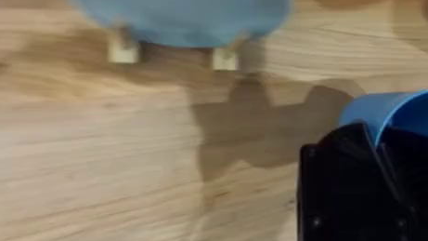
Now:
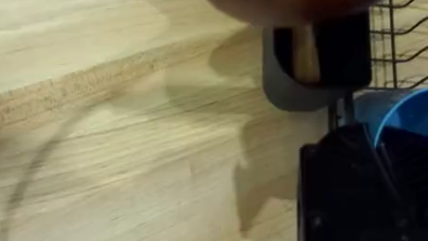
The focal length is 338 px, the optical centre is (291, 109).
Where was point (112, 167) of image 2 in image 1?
[344, 64]
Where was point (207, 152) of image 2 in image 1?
[405, 76]
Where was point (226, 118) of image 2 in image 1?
[422, 55]
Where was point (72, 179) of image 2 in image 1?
[318, 62]
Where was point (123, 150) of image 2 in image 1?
[353, 53]
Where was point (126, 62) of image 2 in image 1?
out of view
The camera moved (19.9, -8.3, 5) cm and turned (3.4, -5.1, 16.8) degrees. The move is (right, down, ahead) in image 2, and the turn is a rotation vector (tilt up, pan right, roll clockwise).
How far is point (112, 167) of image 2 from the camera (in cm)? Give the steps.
Match in image 1: (344, 64)
Lens distortion: small
Corrected for the turn = (344, 64) rotated by (-3.4, 5.1, -16.8) degrees = (362, 66)
Parallax in x = 362 − 112 = 250 px
Pixels from centre = 362 − 291 = 71 px
Depth = (focal length × move right − pixels from centre × move ahead) ÷ parallax = (338 × 19.9 − 71 × 5) ÷ 250 = (6726.2 − 355) ÷ 250 = 6371.2 ÷ 250 = 25.5 cm
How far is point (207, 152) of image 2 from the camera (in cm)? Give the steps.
Match in image 1: (405, 76)
Lens distortion: small
Corrected for the turn = (405, 76) rotated by (-3.4, 5.1, -16.8) degrees = (426, 58)
Parallax in x = 426 − 207 = 219 px
Pixels from centre = 426 − 291 = 135 px
Depth = (focal length × move right − pixels from centre × move ahead) ÷ parallax = (338 × 19.9 − 135 × 5) ÷ 219 = (6726.2 − 675) ÷ 219 = 6051.2 ÷ 219 = 27.6 cm
